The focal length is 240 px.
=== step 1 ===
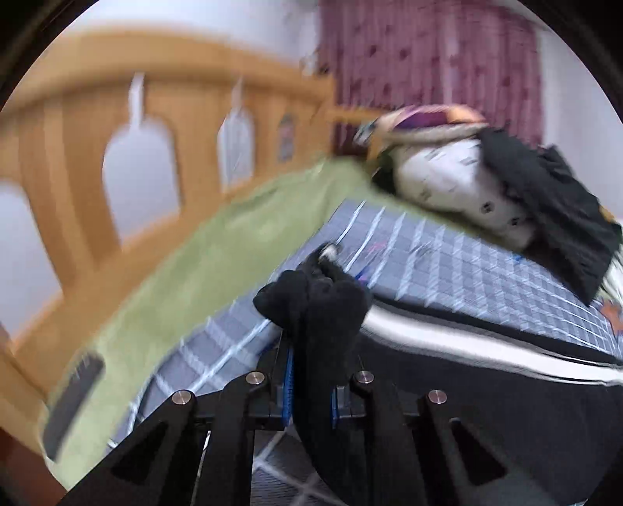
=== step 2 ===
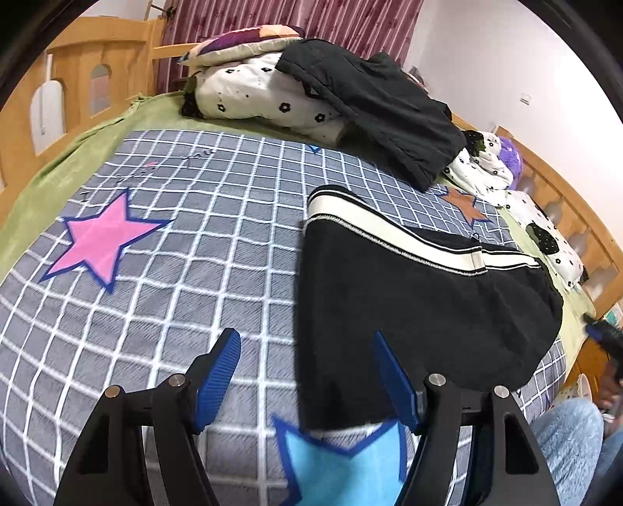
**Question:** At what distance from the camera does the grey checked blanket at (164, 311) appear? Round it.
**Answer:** About 18 cm from the camera.

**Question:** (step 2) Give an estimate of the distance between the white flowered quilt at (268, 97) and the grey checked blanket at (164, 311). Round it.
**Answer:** Around 52 cm, point to point.

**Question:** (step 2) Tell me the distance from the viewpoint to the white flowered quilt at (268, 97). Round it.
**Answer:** I'd estimate 45 cm.

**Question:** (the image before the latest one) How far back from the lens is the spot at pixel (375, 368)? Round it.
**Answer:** It's roughly 20 cm from the lens.

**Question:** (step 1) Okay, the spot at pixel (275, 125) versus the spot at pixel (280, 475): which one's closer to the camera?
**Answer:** That would be the spot at pixel (280, 475).

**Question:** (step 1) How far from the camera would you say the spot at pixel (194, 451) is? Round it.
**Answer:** I'd say 5 cm.

